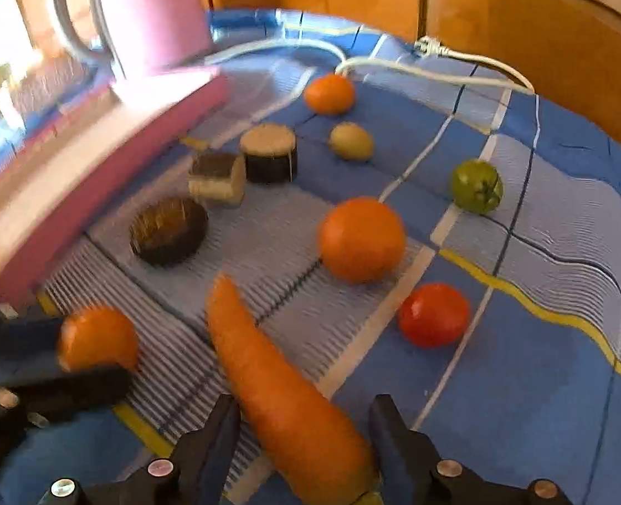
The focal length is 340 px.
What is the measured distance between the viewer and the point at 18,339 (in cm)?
10.1

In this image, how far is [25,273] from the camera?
0.501 ft

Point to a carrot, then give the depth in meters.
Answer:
[283, 396], 0.100 meters

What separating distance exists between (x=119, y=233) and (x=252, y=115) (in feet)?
0.494

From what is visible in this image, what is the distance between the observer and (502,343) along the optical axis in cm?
13.5

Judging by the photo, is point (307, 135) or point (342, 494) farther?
point (307, 135)

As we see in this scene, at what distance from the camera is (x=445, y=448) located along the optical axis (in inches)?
4.18

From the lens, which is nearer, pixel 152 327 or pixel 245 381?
pixel 245 381

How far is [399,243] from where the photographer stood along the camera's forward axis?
142 mm

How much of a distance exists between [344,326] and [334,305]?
0.011 metres

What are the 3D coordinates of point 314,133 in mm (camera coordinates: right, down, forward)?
(4, -92, 250)

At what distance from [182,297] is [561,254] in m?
0.216

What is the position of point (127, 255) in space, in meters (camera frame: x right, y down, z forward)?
(-0.104, -0.002, 0.175)

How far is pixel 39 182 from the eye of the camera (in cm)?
24.9

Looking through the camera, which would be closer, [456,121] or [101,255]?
[101,255]

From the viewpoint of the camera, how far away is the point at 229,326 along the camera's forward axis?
12.8 centimetres

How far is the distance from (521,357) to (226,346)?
12.9cm

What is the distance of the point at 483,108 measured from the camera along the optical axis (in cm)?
26.2

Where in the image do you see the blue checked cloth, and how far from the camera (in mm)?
(560, 379), 119 mm
